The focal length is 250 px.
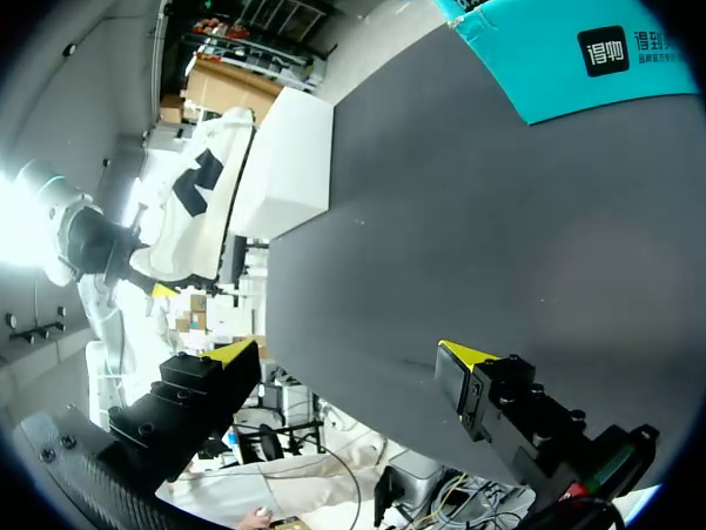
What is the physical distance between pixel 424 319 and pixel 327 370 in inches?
10.35

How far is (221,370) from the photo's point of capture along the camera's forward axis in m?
0.072

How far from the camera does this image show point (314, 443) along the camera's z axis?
1801 millimetres

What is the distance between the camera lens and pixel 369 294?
389 millimetres

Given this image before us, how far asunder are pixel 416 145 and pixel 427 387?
0.338 m

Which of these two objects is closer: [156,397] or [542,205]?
[156,397]

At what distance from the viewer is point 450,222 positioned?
0.282 metres

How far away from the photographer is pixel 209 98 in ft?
7.934

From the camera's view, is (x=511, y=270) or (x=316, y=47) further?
(x=316, y=47)

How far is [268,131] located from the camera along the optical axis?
510 mm

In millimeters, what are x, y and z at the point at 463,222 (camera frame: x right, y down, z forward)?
(129, -49, 267)

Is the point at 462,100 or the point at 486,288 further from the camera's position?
the point at 462,100

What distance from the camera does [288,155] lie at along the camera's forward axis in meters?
0.463

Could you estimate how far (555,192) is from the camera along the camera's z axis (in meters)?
0.177

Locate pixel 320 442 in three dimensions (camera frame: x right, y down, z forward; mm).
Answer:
(-274, 1522, 1723)

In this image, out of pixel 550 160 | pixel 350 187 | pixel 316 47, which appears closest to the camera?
pixel 550 160

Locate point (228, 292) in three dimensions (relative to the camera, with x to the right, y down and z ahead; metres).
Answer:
(-1.632, 0.364, 2.972)

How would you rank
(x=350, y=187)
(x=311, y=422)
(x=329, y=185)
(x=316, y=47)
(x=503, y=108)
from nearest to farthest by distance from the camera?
(x=503, y=108), (x=350, y=187), (x=329, y=185), (x=311, y=422), (x=316, y=47)

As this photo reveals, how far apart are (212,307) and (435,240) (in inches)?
160.01

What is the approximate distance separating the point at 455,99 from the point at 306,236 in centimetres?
44.4

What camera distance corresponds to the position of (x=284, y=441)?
2020mm

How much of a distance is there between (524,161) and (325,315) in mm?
426

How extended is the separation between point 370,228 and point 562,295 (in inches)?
11.74
